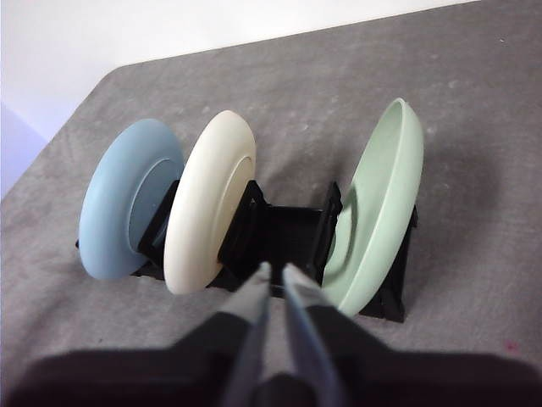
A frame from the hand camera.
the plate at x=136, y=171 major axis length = 18.6 cm
